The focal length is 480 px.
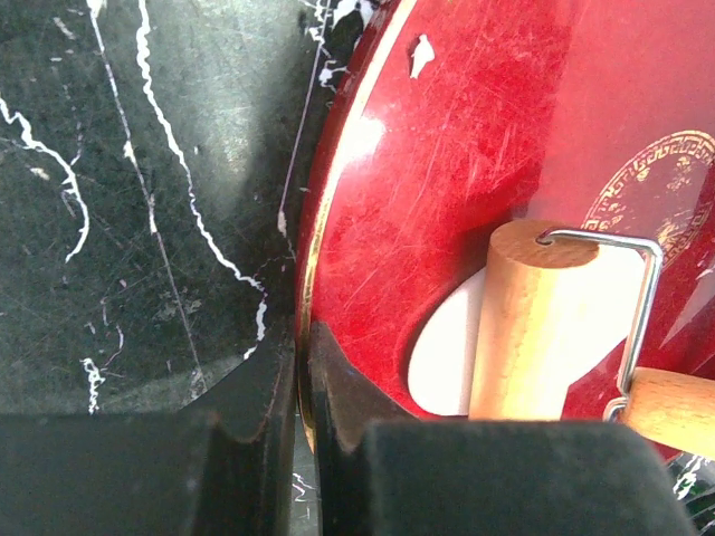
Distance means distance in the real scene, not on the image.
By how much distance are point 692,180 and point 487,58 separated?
0.116 meters

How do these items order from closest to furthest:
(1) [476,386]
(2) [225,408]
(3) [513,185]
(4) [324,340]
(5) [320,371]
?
(2) [225,408] < (5) [320,371] < (4) [324,340] < (3) [513,185] < (1) [476,386]

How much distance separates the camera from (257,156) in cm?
11.8

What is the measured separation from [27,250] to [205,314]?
4.7cm

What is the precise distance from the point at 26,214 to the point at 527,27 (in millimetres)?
131

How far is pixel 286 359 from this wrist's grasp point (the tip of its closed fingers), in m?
0.041

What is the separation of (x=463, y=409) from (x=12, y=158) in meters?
0.170

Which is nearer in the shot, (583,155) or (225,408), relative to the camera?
(225,408)

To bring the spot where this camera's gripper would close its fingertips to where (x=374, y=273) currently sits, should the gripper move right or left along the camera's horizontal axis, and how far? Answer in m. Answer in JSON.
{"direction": "right", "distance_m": 0.022}

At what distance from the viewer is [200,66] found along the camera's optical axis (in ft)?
0.335

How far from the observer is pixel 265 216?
0.126 metres

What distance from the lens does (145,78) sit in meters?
0.098

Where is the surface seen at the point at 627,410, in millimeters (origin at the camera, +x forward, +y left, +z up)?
(159, -84, -45)

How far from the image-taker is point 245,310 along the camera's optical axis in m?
0.138

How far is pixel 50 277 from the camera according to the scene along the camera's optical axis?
109 mm

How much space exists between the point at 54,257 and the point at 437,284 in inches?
4.33

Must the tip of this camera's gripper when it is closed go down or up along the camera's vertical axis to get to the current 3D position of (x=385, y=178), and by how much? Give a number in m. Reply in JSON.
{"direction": "up", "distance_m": 0.043}

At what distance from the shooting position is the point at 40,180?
98mm

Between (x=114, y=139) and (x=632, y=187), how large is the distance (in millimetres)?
171

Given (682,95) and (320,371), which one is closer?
(320,371)

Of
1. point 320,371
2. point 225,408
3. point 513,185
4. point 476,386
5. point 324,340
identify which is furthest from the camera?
point 476,386

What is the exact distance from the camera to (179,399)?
14.4 centimetres

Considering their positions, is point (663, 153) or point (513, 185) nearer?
point (513, 185)

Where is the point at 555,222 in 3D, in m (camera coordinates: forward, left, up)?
(0.161, -0.063, 0.014)

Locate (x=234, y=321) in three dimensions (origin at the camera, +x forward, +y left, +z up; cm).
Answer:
(13.8, 3.6, -1.6)

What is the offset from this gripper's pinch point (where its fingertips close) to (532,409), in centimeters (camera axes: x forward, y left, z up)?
(1.2, -7.3, -2.6)

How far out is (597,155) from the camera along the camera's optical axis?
0.165 m
